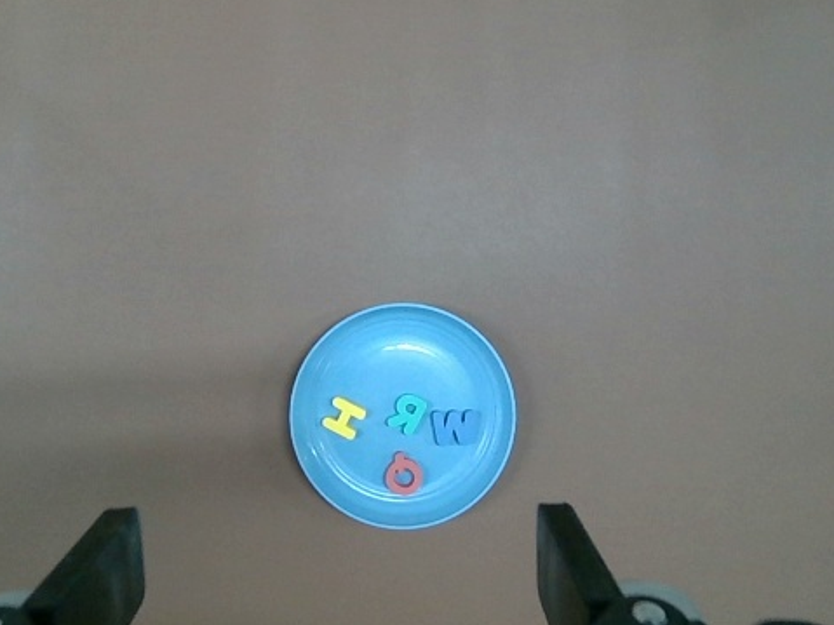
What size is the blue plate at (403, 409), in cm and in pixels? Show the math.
Actual size ≈ 19.6 cm
Edges: (402, 303), (402, 528)
Size in the image = 528 - 303 = 225 px
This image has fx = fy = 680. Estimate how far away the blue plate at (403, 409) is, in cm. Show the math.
Distance from the camera = focal length * actual size / size in the image = 680 * 19.6 / 225 = 59.2 cm
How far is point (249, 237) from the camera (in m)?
0.61
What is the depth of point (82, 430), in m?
0.61
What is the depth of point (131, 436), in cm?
60.7
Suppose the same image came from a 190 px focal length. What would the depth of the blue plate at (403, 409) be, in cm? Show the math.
Distance from the camera = focal length * actual size / size in the image = 190 * 19.6 / 225 = 16.6 cm
